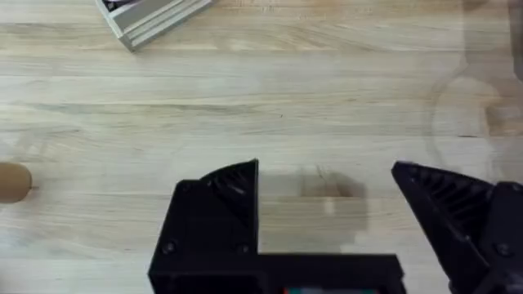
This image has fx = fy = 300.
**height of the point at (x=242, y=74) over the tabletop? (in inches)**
0.0

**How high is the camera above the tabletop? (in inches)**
17.3

